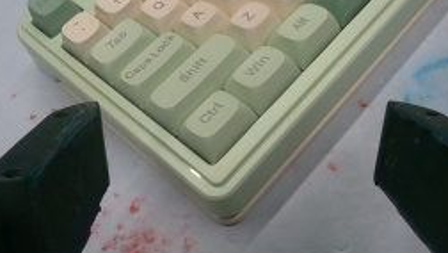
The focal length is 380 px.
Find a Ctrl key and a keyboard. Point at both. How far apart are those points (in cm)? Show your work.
Ctrl key: pixel (221, 120), depth: about 12.5 cm
Keyboard: pixel (221, 36), depth: about 14.1 cm
Offset across the image: about 3.2 cm
Depth offset = 14.1 - 12.5 = 1.6 cm
Distance = sqrt(offset across the image^2 + depth offset^2) = sqrt(3.2^2 + 1.6^2) = 3.6 cm
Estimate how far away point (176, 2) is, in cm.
15.7
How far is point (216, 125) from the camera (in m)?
0.12
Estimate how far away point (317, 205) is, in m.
0.13
